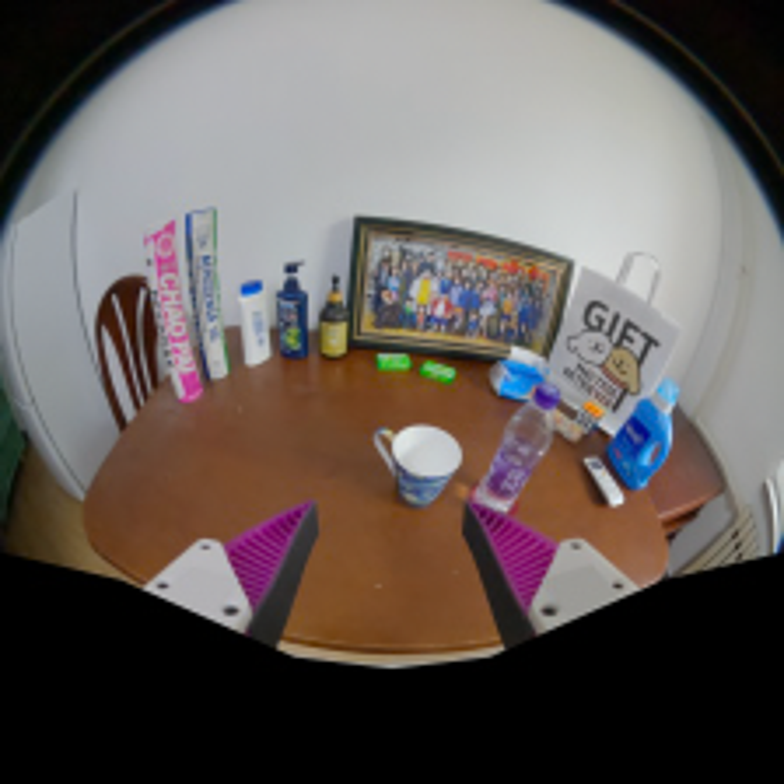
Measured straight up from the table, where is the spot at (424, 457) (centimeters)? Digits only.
6.7
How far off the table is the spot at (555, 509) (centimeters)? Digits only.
0.0
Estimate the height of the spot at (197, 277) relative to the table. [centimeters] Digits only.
24.7
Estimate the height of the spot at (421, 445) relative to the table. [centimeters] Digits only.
8.1
